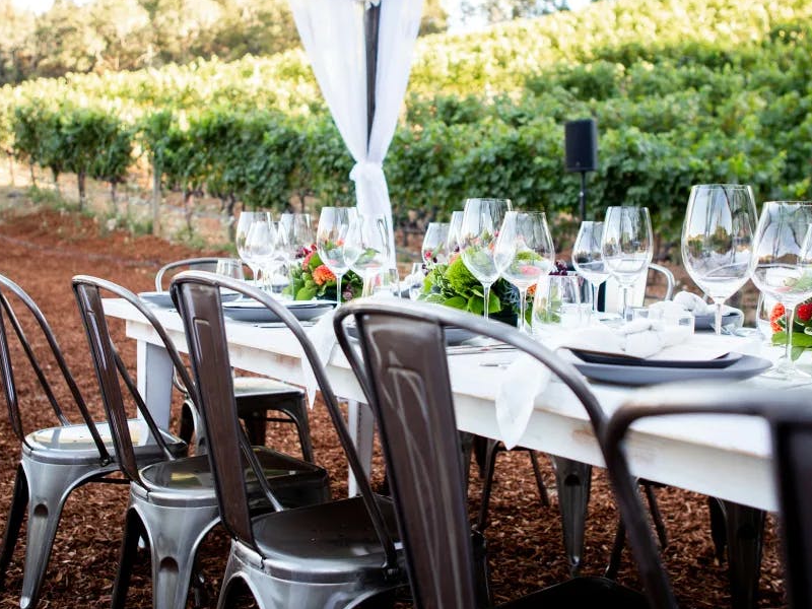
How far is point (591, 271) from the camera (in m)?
1.78
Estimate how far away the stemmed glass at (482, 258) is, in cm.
192.3
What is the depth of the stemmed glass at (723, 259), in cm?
157.9
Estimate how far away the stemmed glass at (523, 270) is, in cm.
184.4
